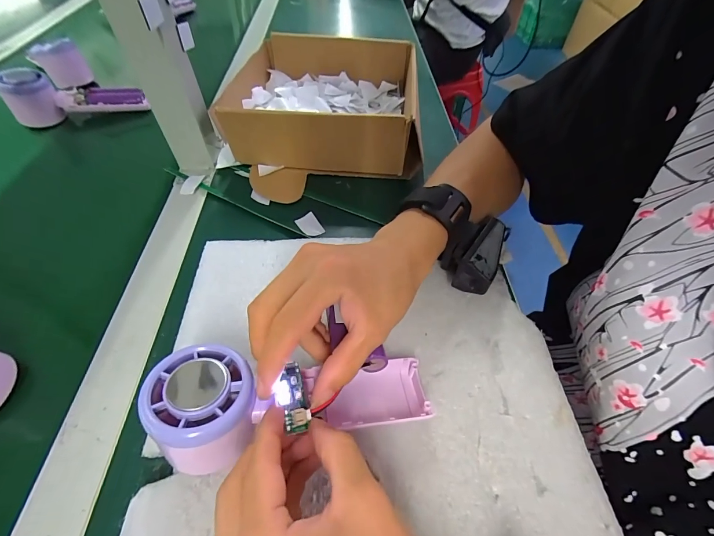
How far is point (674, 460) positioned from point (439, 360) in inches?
5.66

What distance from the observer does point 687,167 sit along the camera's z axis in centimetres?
17.2

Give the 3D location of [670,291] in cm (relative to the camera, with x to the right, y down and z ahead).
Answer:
(17.7, 1.3, 19.0)

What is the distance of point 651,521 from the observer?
198mm

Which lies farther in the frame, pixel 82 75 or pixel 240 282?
pixel 82 75

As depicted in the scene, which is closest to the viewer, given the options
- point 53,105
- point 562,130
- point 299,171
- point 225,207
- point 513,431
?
point 513,431

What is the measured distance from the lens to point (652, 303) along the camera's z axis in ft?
0.637

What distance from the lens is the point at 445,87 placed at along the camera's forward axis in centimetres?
123.1

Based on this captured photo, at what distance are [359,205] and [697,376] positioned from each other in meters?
0.286

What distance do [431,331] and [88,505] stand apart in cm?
24.6

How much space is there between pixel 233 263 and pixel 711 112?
0.320 meters

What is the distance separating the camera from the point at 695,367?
18.9 cm

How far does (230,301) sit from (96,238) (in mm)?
519

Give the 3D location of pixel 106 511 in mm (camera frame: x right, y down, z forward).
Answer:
(-149, 145, 200)

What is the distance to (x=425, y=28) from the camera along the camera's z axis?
1084 millimetres

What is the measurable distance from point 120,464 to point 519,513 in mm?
246

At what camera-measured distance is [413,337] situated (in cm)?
26.0

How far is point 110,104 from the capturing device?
1.503 ft

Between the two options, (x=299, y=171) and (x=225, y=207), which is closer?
(x=225, y=207)

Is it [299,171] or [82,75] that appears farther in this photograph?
[82,75]

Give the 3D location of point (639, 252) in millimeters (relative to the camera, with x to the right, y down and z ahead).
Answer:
(162, -9, 193)

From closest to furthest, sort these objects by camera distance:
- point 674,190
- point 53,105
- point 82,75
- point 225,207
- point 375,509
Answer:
point 375,509 → point 674,190 → point 225,207 → point 53,105 → point 82,75

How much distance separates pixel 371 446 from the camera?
21.7 centimetres
